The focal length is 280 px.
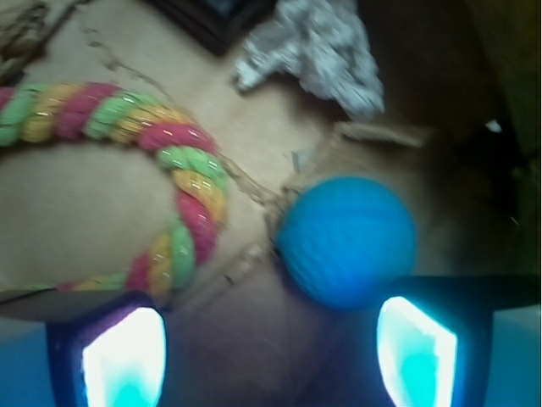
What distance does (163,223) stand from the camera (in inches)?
4.01

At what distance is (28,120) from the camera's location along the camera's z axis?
8.2cm

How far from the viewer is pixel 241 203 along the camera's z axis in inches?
4.20

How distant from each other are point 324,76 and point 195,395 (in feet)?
0.395

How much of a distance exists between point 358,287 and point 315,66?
0.224ft

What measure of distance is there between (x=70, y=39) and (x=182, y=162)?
0.066m

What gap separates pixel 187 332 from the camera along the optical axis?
0.101 m

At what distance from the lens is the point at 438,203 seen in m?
0.115

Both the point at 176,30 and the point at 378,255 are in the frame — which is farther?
the point at 176,30

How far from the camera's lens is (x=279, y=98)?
111 millimetres

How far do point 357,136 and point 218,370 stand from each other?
10.0 cm

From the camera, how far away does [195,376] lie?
0.101 metres

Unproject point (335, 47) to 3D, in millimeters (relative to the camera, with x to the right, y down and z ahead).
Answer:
(24, -49, 83)

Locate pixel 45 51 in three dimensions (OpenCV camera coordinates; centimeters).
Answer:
(-7.9, -5.8, 9.5)

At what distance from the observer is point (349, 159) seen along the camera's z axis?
107 mm

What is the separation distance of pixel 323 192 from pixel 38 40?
0.370 ft

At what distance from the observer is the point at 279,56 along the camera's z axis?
9.3 centimetres

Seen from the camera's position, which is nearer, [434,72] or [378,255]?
[378,255]

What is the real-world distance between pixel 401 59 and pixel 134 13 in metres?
0.109

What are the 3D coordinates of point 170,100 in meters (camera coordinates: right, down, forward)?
(-0.033, -0.040, 0.104)
